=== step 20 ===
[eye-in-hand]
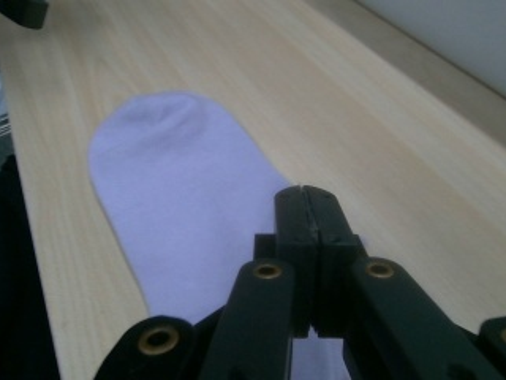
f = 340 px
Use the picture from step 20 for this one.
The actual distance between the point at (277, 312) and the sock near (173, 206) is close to 13.1 centimetres.
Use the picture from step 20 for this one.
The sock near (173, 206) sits 17.7 centimetres from the camera.
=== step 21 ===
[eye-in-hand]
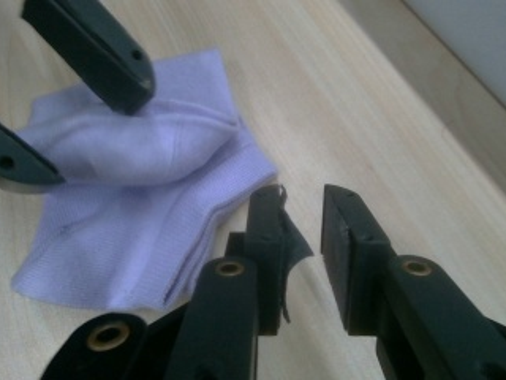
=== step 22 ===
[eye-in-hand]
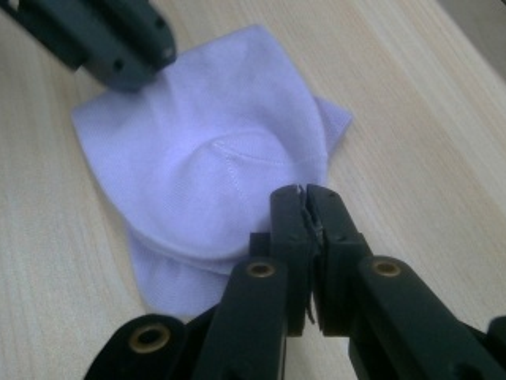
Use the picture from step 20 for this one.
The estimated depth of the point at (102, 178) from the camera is 19.1 centimetres.
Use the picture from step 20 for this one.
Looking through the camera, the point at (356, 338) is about 6.7 centimetres away.
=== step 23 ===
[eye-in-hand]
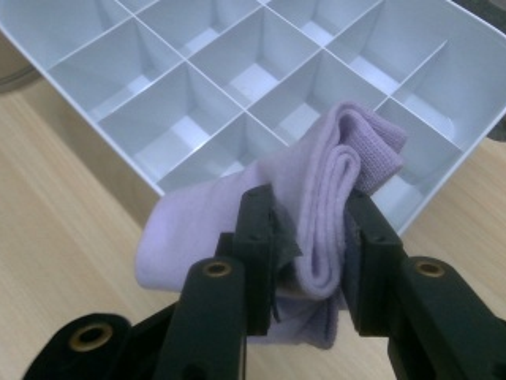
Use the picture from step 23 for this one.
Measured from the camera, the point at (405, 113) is 22.8 centimetres away.
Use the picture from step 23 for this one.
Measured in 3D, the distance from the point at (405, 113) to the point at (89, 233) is 24.1 centimetres.
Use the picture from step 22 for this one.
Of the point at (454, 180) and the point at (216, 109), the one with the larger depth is the point at (454, 180).
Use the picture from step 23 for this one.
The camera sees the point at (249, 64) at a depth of 30.8 centimetres.
